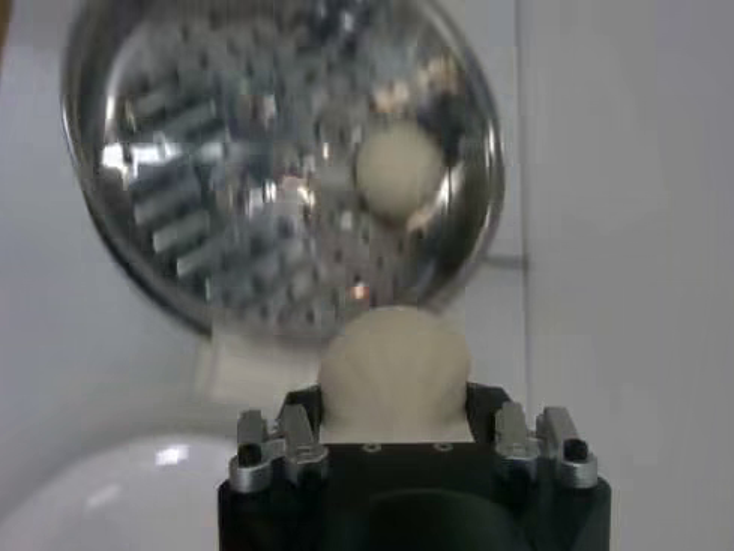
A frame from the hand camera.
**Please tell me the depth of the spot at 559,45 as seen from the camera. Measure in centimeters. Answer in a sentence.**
Along the camera's viewing axis, the spot at 559,45 is 63.7 cm out.

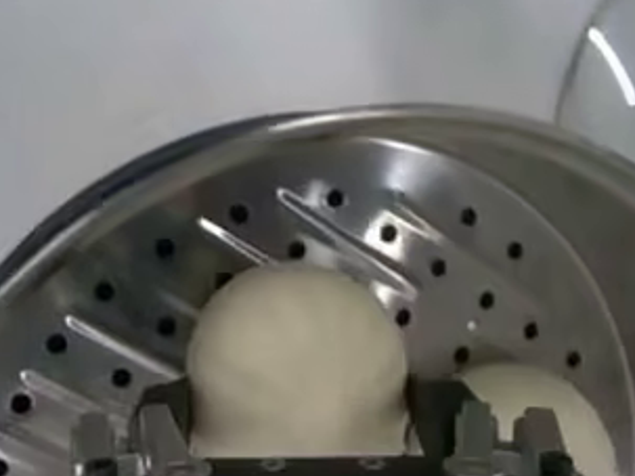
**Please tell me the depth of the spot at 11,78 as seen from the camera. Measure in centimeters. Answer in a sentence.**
Along the camera's viewing axis, the spot at 11,78 is 34.4 cm out.

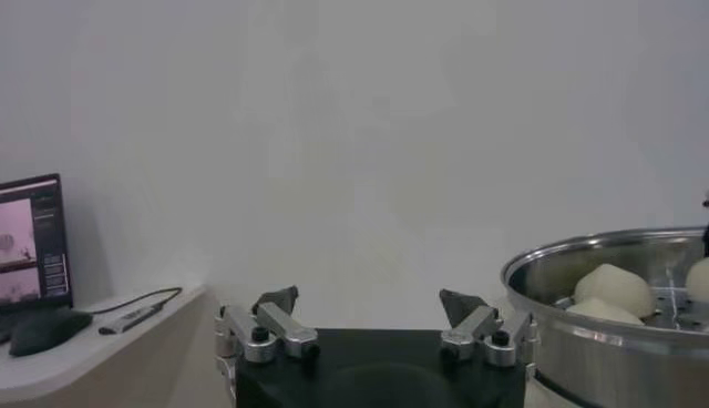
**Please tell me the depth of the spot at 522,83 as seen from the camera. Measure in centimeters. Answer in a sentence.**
Along the camera's viewing axis, the spot at 522,83 is 62.6 cm out.

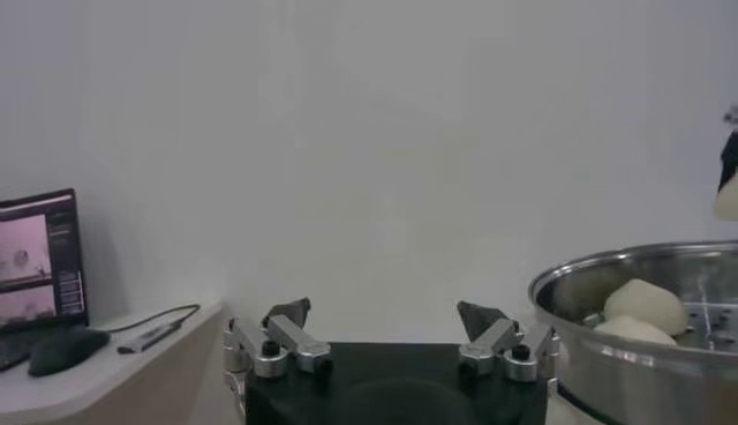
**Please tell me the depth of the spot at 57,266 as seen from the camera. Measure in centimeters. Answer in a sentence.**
Along the camera's viewing axis, the spot at 57,266 is 68.3 cm out.

